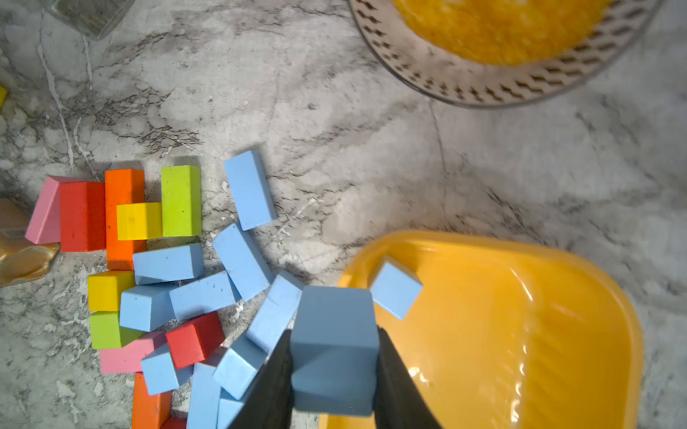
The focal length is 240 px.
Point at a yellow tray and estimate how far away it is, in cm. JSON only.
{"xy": [516, 338], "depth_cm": 19.0}
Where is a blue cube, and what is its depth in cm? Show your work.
Location: (397, 286)
Edges: (373, 274), (415, 300)
Size in pixels = √((415 - 373)² + (300 - 274)²) = 49 px
Real size ≈ 3.4 cm
Depth = focal length · real size / size in pixels = 240 · 3.4 / 49 = 16.7 cm
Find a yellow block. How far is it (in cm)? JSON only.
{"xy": [139, 218], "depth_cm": 20.9}
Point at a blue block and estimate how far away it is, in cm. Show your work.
Location: (244, 168)
Edges: (240, 154), (259, 224)
Size in pixels = √((259 - 240)² + (224 - 154)²) = 73 px
Real size ≈ 6.0 cm
Depth = focal length · real size / size in pixels = 240 · 6.0 / 73 = 19.7 cm
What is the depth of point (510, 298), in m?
0.191
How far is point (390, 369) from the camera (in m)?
0.073
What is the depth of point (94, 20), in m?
0.229
